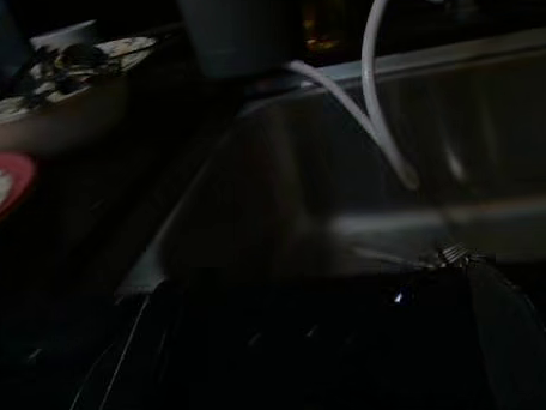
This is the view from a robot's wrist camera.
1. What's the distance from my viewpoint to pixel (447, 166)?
51.9 cm
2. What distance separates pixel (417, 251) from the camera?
51.5 cm
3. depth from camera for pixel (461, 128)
49.9 cm
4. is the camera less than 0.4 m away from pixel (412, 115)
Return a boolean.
False
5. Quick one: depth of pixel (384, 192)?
53.7 cm
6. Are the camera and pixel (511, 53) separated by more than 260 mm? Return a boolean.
True
